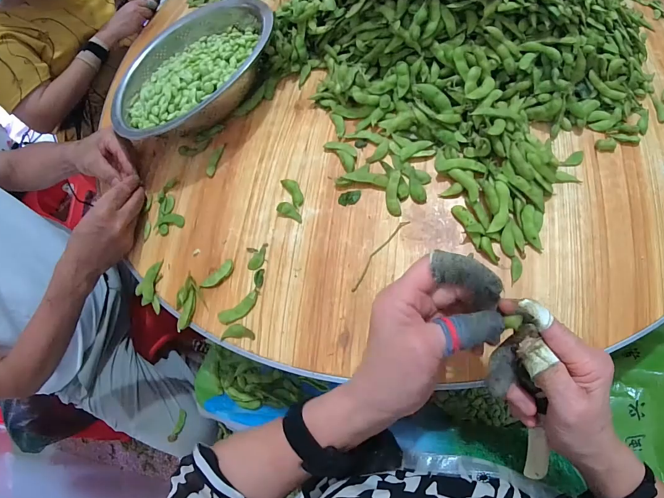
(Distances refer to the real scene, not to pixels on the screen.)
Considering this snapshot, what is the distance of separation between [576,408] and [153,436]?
2.246 feet

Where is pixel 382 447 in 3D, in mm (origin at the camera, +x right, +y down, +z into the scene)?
(38, 170, 292)

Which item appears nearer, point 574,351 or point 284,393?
point 574,351

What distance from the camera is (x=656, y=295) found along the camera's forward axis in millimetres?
285

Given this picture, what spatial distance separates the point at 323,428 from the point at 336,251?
0.591ft

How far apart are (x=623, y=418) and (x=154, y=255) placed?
65.9cm

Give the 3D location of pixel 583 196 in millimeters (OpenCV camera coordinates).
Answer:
(260, -66, 336)

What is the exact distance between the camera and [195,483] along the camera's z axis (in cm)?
26.6

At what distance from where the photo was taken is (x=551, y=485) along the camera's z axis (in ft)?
0.895

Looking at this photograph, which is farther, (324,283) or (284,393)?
(284,393)

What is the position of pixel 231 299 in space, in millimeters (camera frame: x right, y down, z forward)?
(-108, 50, 391)

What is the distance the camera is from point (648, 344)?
1.275 ft

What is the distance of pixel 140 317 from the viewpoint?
0.798 metres

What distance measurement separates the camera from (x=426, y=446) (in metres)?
0.319

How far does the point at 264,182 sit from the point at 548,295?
325 mm

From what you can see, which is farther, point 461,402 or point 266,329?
point 461,402

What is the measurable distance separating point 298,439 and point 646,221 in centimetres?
41.5

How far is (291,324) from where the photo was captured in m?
0.367

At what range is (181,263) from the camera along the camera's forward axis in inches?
16.70

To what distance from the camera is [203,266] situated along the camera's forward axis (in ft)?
1.357

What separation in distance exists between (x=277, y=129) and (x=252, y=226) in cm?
12.6
